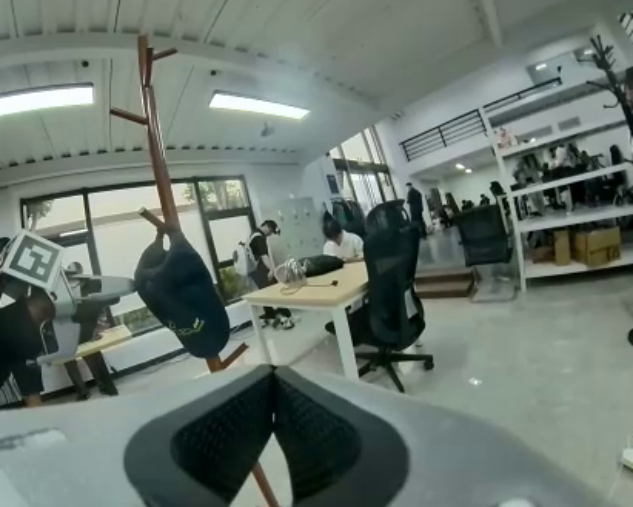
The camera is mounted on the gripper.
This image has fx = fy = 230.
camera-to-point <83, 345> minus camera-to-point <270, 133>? -1.51 m
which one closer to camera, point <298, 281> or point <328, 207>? point <298, 281>
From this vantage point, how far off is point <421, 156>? 6.25 m
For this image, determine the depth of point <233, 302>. 3.55 m
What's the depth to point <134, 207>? 2.62 m
